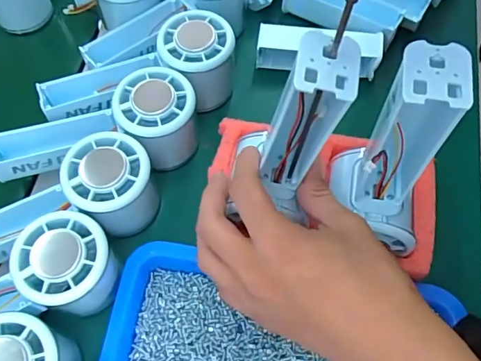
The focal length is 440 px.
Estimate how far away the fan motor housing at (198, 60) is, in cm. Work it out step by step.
Opposite edges: (198, 9), (198, 112)
Real size ≈ 8.1 cm
Apparent size = 112 − 9 = 103 px
Distance = focal length × real size / apparent size = 440 × 8.1 / 103 = 34.6 cm
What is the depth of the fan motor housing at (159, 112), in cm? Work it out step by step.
Opposite edges: (157, 66), (157, 171)
Real size ≈ 7.7 cm
Apparent size = 171 − 66 = 105 px
Distance = focal length × real size / apparent size = 440 × 7.7 / 105 = 32.3 cm
